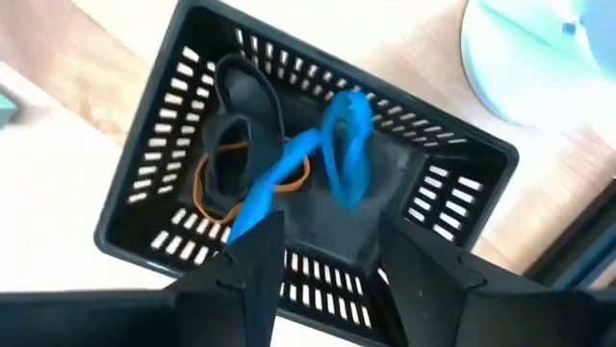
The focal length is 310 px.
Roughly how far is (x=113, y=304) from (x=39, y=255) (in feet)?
0.678

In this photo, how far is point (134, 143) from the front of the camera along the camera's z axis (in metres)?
0.126

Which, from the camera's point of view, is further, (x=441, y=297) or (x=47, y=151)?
(x=47, y=151)

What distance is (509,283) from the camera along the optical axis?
0.061m

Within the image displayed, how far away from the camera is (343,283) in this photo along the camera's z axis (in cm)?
17.9

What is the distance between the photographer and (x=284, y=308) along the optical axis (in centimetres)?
14.3

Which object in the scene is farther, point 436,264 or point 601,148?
point 601,148

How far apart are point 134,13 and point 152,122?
7.7 cm

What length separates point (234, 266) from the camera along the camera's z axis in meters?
0.066

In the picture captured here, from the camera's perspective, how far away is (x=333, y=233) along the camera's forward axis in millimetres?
190

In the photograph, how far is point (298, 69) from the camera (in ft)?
0.467

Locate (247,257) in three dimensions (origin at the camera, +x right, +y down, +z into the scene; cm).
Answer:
(-1.3, 1.9, 7.0)

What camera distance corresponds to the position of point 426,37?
0.579ft

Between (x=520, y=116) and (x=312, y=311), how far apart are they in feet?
0.514

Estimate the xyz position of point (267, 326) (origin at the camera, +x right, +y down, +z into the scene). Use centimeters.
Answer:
(-1.0, 4.0, 8.1)

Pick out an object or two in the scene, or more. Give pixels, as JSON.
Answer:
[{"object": "black basket", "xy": [308, 164]}]

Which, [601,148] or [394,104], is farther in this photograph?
[601,148]

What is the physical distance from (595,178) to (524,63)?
0.308 ft
